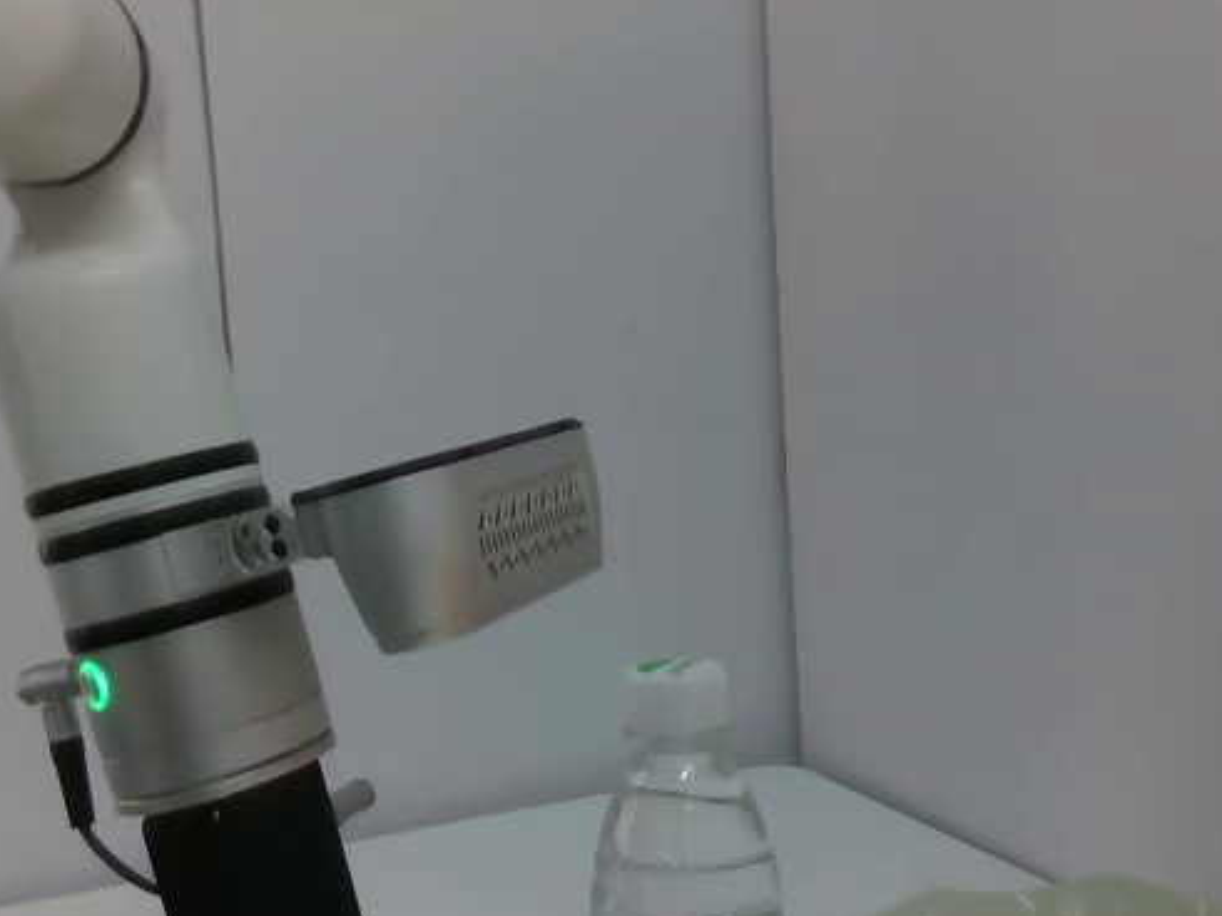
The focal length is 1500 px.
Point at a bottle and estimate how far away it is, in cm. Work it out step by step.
Pixel: (683, 897)
Opposite edges: (595, 871), (774, 863)
Size in the image = √((774 - 595)² + (871 - 863)²) = 179 px
True size ≈ 5.5 cm
Depth = focal length × true size / size in the image = 1500 × 5.5 / 179 = 46.1 cm
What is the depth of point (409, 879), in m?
0.800
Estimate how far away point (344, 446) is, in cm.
86.9
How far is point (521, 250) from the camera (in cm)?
90.3
